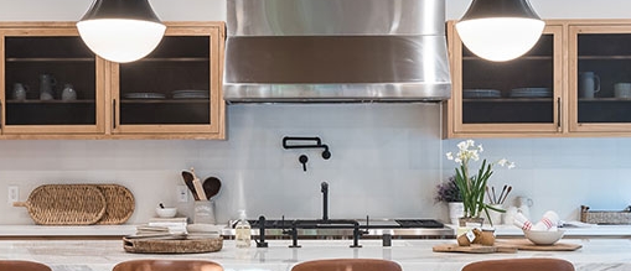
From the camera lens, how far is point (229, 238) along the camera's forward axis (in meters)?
4.77

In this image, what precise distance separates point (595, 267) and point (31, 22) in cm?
357

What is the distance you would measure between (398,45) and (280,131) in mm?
972

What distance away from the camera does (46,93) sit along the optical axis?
513 centimetres

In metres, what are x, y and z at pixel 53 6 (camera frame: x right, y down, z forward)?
(-1.58, -0.78, 5.45)

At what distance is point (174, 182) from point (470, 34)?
9.33 feet

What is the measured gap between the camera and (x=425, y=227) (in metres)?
4.88

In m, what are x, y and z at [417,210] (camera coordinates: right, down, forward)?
(0.63, 0.46, 5.37)

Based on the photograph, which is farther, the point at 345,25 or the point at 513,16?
the point at 345,25

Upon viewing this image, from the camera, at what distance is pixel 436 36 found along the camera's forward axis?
16.3ft

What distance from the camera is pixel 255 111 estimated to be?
541cm

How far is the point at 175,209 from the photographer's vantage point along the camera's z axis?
532 cm

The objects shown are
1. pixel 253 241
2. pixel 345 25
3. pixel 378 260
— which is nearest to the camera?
pixel 378 260

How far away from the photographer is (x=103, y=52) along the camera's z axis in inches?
123

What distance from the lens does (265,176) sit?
5410 mm

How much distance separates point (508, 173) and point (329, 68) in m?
1.36

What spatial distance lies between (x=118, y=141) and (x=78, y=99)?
1.42 ft

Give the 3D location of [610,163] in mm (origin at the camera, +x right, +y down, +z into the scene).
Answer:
(1815, 175, 5329)

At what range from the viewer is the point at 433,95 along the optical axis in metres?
4.84

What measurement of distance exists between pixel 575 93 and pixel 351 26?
1347 mm

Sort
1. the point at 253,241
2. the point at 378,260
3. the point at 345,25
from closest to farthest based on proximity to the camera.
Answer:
the point at 378,260, the point at 253,241, the point at 345,25

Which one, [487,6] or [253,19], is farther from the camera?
[253,19]

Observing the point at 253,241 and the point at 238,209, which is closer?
the point at 253,241
